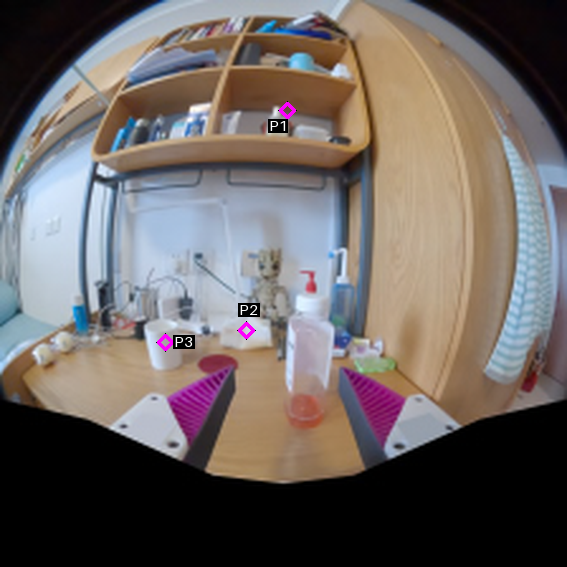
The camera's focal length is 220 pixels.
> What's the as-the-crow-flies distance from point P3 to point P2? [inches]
8.3 inches
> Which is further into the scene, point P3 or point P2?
point P2
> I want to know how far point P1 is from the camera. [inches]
24.3 inches
